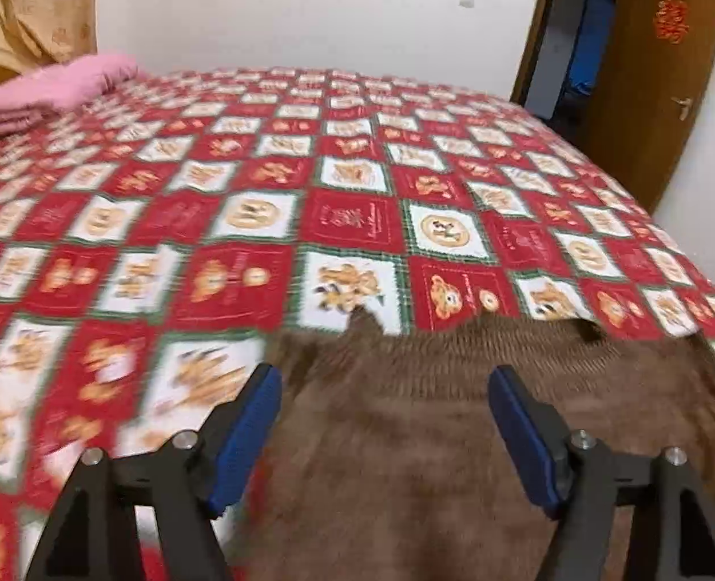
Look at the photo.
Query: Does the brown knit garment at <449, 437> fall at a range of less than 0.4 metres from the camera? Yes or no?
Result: Yes
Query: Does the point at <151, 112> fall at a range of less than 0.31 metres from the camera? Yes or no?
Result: No
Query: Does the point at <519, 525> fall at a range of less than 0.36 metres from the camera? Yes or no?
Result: Yes
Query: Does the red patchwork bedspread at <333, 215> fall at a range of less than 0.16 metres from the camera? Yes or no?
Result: No
